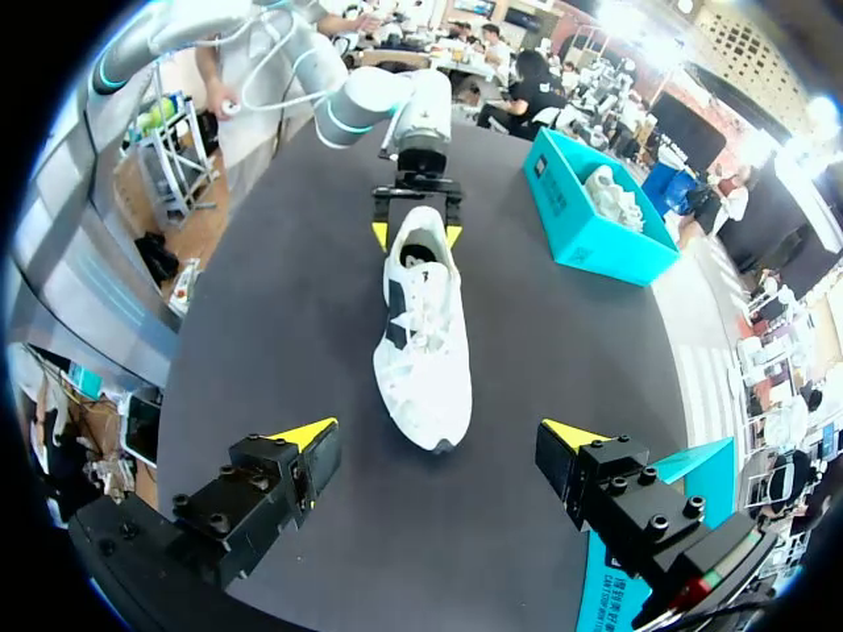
Is the shoe at [419, 361]'s width bigger than 20 centimeters?

Nope

What's the depth of the shoe at [419, 361] in this frame?

28.3 centimeters

